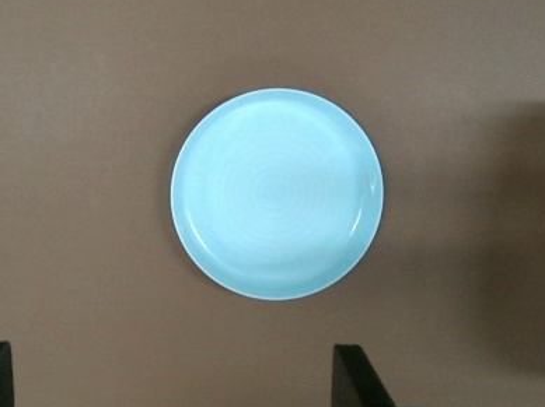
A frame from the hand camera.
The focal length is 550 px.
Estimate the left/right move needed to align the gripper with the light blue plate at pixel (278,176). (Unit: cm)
Estimate: 7.4 cm right.
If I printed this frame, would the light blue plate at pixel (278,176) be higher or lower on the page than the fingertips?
The light blue plate at pixel (278,176) is higher in the frame.
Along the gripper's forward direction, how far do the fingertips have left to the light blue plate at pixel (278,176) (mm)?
328 mm more.
